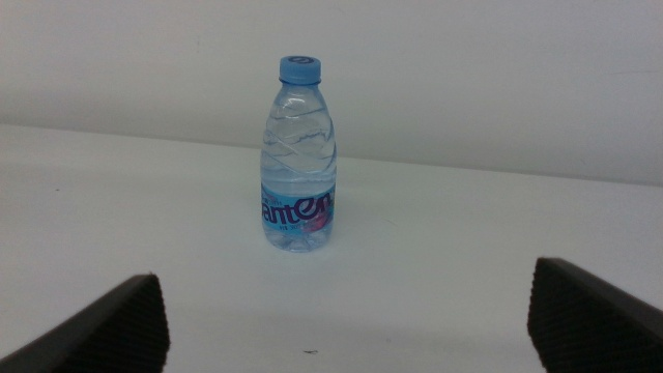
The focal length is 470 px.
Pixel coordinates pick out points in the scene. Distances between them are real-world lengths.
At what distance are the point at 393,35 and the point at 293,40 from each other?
0.393 feet

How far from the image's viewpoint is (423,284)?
0.387m

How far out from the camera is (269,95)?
0.607m

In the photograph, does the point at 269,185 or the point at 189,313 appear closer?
the point at 189,313

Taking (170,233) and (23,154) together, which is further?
(23,154)

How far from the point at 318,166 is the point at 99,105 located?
0.408 metres

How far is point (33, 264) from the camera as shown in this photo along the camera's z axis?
37.6 cm

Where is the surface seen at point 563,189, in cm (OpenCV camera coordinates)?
(28.3, 0.0, 55.8)

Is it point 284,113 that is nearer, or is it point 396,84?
point 284,113

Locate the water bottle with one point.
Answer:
(298, 155)

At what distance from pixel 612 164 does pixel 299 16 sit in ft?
1.476

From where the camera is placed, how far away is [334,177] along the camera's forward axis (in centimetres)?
39.5

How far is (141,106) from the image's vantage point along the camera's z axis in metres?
0.628

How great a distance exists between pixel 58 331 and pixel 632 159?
699mm

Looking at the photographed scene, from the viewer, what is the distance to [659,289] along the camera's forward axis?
0.405 meters

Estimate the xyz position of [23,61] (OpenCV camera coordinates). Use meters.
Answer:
(-0.390, -0.165, 0.608)

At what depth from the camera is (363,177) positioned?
21.57 inches

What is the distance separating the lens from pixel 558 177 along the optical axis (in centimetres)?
63.7
